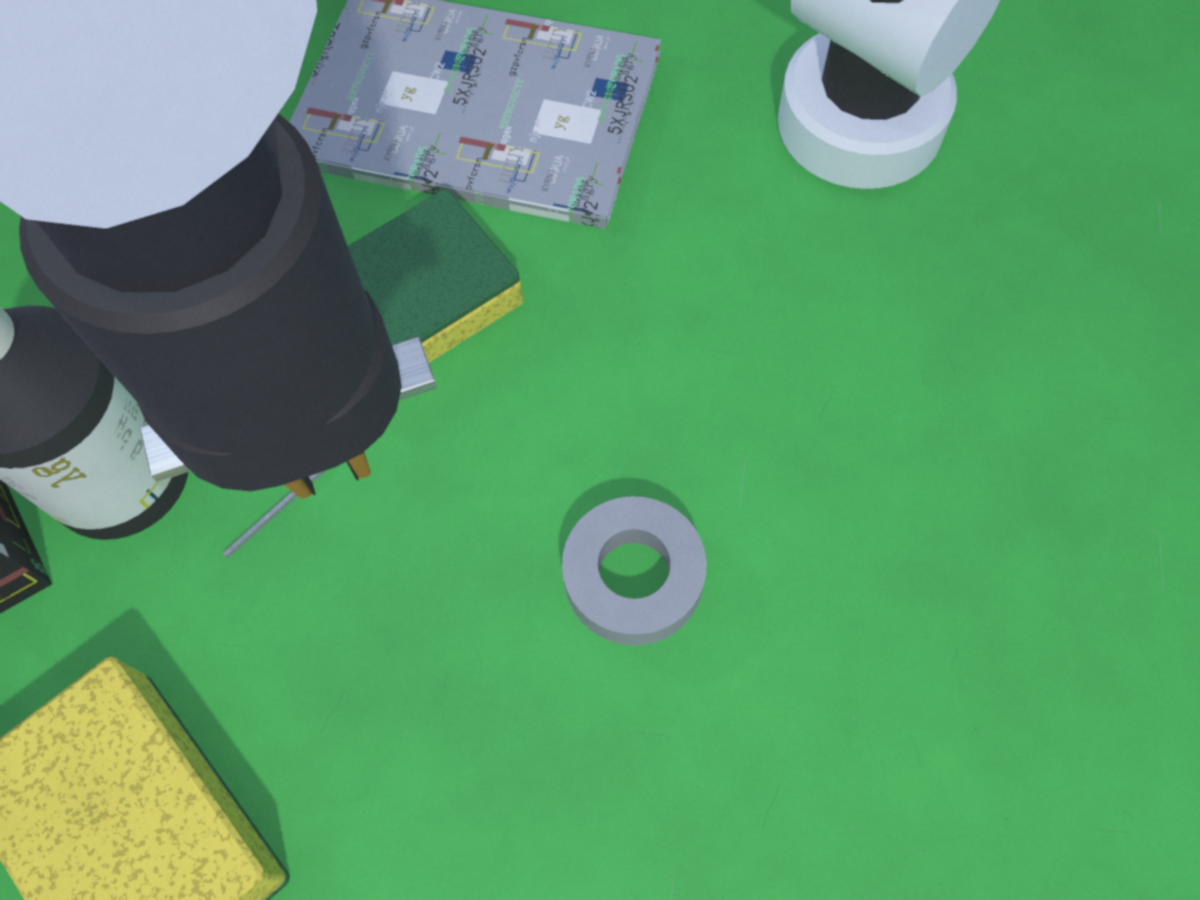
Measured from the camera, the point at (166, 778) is 418 mm away.
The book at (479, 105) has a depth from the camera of 591 mm.
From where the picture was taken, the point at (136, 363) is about 246 mm away.
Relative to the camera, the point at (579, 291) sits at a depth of 551 mm.
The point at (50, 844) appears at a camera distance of 409 mm.
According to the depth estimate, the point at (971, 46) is 523 mm from the camera.
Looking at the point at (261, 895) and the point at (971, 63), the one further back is the point at (971, 63).
